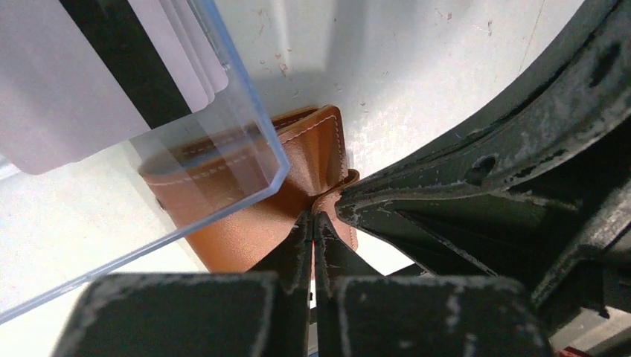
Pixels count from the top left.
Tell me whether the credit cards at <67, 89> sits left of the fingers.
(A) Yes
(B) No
A

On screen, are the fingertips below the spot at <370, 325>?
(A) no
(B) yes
A

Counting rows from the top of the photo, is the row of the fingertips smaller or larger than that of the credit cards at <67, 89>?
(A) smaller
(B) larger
B

